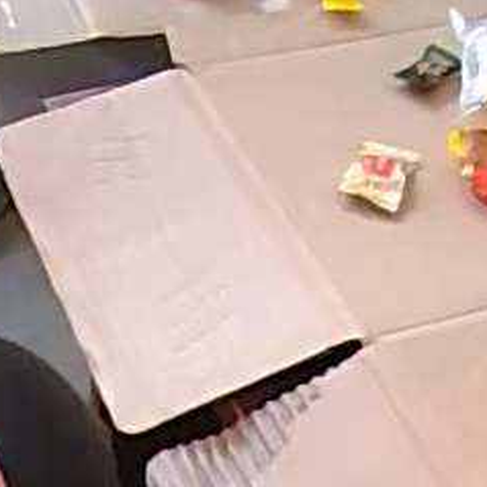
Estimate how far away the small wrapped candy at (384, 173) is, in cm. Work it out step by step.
Edge pixels: (402, 147), (376, 208)
Actual size ≈ 3.5 cm
Size in pixels = √((402 − 376)² + (208 − 147)²) = 66 px
Focal length ≈ 1180 px
Depth = focal length × actual size / size in pixels = 1180 × 3.5 / 66 = 62.6 cm
